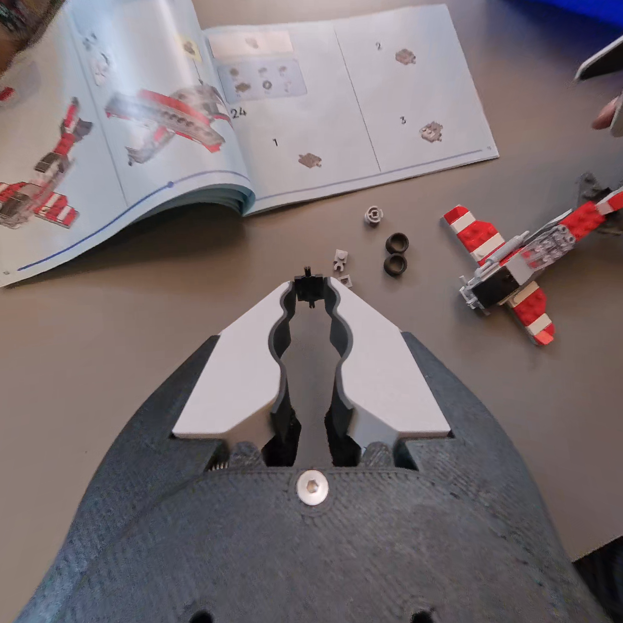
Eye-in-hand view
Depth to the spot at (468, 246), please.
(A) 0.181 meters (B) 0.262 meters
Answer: A
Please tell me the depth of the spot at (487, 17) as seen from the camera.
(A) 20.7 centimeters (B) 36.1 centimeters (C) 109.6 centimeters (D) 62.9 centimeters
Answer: A
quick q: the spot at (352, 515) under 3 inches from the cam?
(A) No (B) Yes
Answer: B
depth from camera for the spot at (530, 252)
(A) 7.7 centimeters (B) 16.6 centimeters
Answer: B
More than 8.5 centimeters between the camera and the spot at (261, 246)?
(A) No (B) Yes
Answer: B
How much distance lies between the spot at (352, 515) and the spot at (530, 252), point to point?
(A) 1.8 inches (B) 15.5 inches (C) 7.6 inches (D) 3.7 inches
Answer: C
